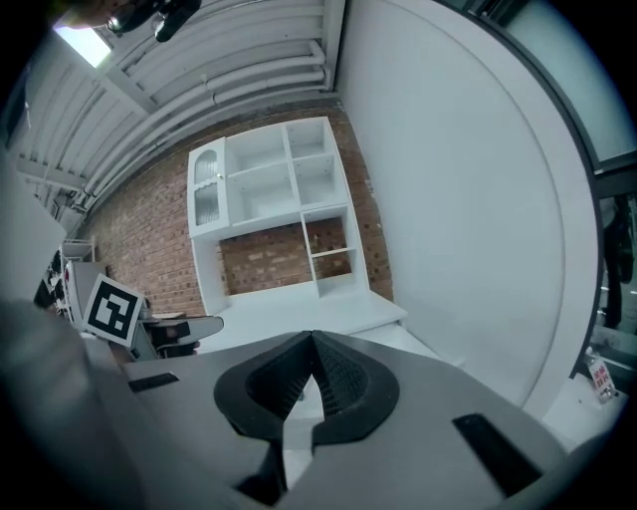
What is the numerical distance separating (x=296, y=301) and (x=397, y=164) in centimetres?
99.6

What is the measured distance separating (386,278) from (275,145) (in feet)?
4.37

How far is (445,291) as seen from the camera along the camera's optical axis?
588 millimetres

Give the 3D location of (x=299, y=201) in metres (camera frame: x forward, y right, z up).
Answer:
(0.792, -0.102, 0.299)

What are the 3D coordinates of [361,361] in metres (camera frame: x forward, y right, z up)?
(0.062, 0.021, -0.050)

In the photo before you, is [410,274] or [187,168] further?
[187,168]

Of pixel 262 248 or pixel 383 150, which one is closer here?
pixel 383 150

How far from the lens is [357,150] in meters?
1.11

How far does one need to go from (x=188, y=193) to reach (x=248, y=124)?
90.4 centimetres

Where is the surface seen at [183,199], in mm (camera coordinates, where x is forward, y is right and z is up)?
(1039, -1202, 509)

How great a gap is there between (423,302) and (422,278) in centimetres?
15.1

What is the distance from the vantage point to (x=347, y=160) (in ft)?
3.62

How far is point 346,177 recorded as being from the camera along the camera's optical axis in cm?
110.2

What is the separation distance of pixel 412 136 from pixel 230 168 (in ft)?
3.50

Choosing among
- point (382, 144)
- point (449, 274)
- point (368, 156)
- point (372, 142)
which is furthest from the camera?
point (368, 156)

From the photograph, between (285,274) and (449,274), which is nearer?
(449,274)

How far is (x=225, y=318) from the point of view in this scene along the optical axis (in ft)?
2.46

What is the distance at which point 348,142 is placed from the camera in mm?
1104

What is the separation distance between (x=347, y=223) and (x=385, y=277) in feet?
1.82

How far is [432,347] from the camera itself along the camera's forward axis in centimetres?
69.4

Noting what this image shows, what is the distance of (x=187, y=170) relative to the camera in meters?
1.02

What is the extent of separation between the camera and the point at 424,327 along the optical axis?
2.527 ft

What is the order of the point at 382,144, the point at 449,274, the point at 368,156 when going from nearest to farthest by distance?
the point at 449,274 → the point at 382,144 → the point at 368,156
